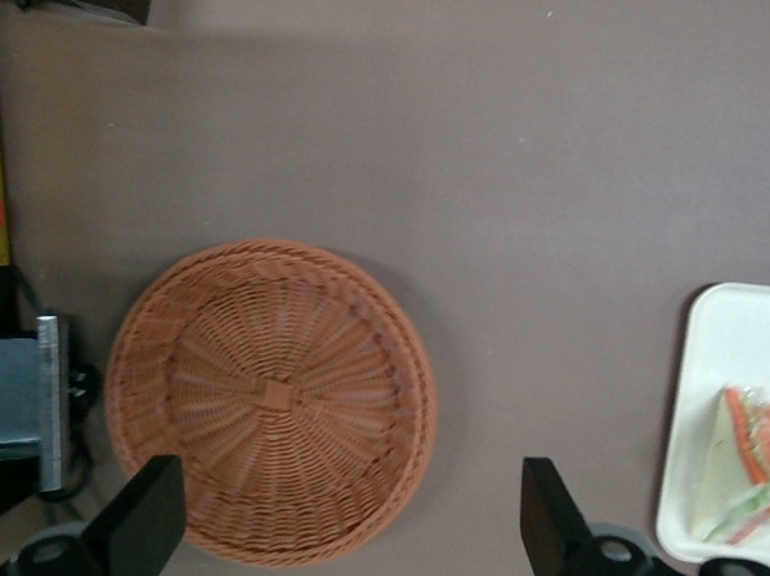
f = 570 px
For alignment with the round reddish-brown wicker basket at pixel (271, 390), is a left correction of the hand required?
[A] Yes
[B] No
[A]
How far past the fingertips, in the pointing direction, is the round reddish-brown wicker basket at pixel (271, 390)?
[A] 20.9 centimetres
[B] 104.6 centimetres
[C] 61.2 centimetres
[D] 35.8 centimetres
[D]
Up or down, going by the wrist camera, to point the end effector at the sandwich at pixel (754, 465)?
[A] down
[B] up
[A]
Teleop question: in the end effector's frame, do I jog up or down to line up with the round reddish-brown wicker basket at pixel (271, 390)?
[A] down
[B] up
[A]
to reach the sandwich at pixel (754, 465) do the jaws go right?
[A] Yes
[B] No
[A]
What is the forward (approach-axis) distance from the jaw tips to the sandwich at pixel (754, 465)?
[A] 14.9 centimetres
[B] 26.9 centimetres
[B]
